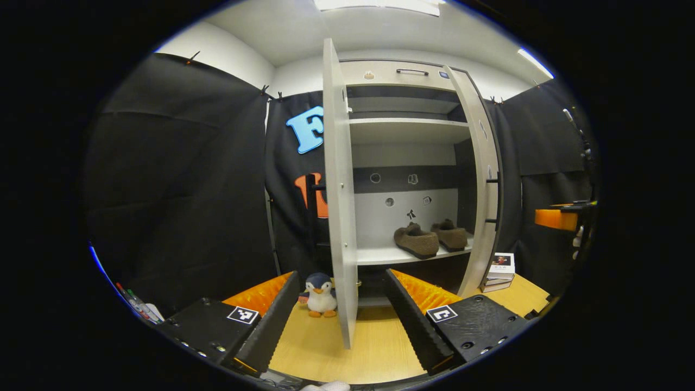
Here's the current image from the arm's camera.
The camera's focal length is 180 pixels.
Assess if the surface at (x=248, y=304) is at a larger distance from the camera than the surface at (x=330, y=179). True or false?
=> False.
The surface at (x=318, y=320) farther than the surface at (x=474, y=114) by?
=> 20.0 cm.
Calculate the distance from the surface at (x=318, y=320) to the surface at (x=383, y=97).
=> 102.8 cm.
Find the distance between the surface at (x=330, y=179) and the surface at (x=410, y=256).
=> 41.5 cm.
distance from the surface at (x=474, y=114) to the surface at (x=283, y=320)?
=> 60.7 cm.
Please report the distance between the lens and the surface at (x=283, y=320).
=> 8.5 cm.
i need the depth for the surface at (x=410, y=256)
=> 48.5 cm.
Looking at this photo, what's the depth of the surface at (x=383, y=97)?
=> 53.1 cm.
